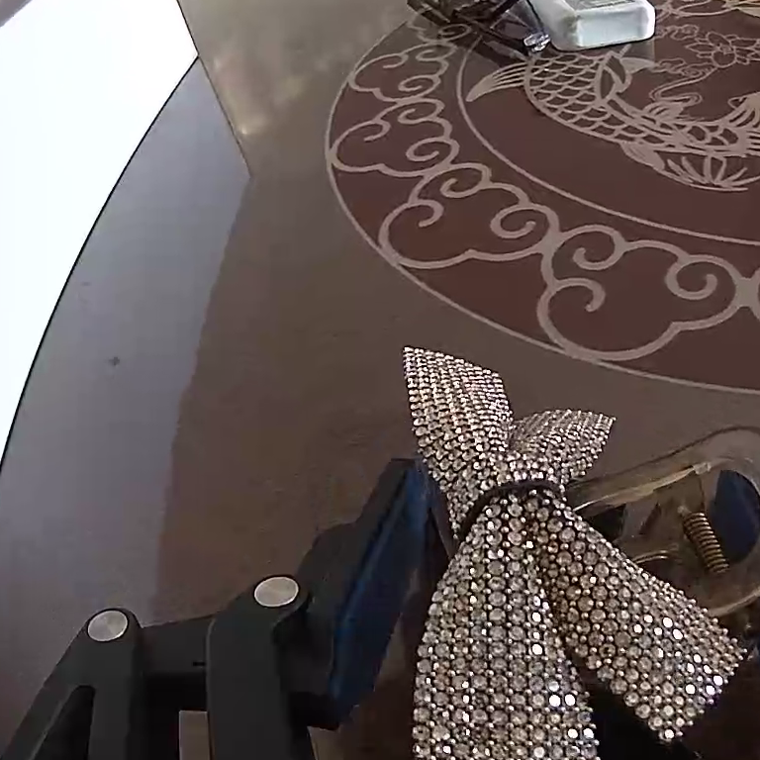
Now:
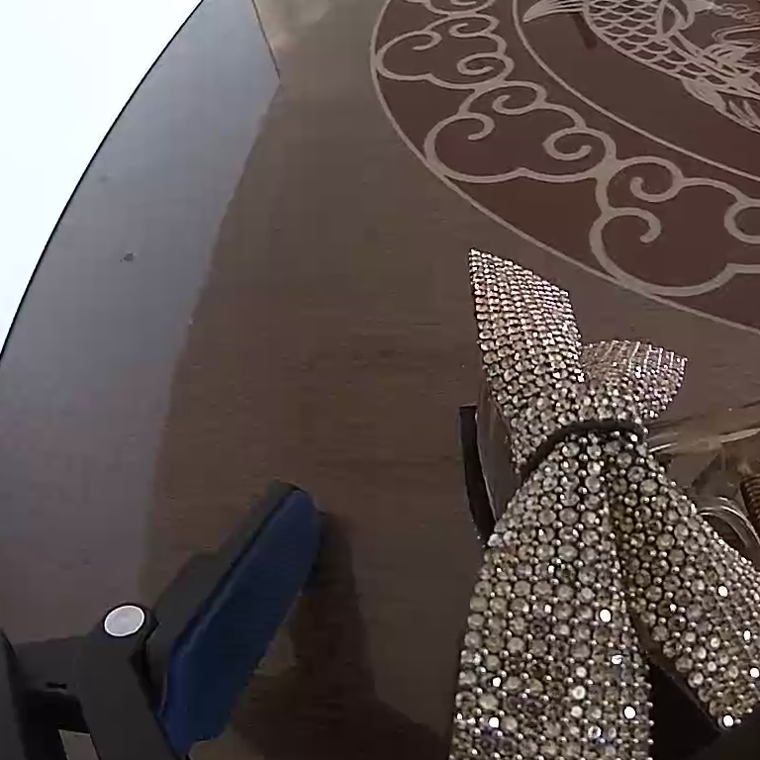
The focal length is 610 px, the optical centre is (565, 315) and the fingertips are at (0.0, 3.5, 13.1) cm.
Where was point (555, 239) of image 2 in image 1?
[504, 317]
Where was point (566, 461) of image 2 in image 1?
[490, 521]
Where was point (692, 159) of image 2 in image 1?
[632, 223]
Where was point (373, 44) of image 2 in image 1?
[327, 137]
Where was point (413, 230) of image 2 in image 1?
[372, 319]
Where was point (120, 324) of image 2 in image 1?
[112, 427]
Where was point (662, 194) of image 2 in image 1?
[605, 261]
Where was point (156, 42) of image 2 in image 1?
[128, 144]
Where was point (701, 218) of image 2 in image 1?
[643, 281]
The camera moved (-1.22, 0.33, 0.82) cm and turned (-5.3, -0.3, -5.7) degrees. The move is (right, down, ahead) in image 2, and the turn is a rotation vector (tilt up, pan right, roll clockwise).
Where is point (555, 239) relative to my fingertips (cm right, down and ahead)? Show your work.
Match in image 1: (504, 317)
Lens distortion: small
Without the rotation = (504, 317) rotated by (5.3, 0.3, 5.7) degrees = (510, 255)
Parallax in x = 510 - 555 = -45 px
Pixels from centre = 510 - 565 = -55 px
Depth = (focal length * move right - pixels from centre * move ahead) / parallax = (610 * (-1.22) - (-55) * 0.82) / (-45) = (-744.2 - (-45.1)) / (-45) = -699.1 / (-45) = 15.5 cm
Right of the camera = (x - centre x) * depth / focal length = (555 - 565) * 15.5 / 610 = -0.3 cm
Down from the camera = (y - centre y) * depth / focal length = (239 - 315) * 15.5 / 610 = -1.9 cm
Offset = (right, down, depth) - fingertips = (-0.3, -1.9, 15.5) - (0.0, 3.5, 13.1) = (-0.3, -5.4, 2.4) cm
Between the fingers? no
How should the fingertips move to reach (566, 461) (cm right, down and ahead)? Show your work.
Match in image 1: (490, 521)
Lens distortion: small
Without the rotation = (490, 521) rotated by (5.3, 0.3, 5.7) degrees = (478, 452)
Parallax in x = 478 - 566 = -88 px
Pixels from centre = 478 - 565 = -87 px
Depth = (focal length * move right - pixels from centre * move ahead) / parallax = (610 * (-1.22) - (-87) * 0.82) / (-88) = (-744.2 - (-71.34)) / (-88) = -672.86 / (-88) = 7.6 cm
Right of the camera = (x - centre x) * depth / focal length = (566 - 565) * 7.6 / 610 = 0.0 cm
Down from the camera = (y - centre y) * depth / focal length = (461 - 315) * 7.6 / 610 = 1.8 cm
Offset = (right, down, depth) - fingertips = (0.0, 1.8, 7.6) - (0.0, 3.5, 13.1) = (0.0, -1.7, -5.5) cm
Between the fingers? no
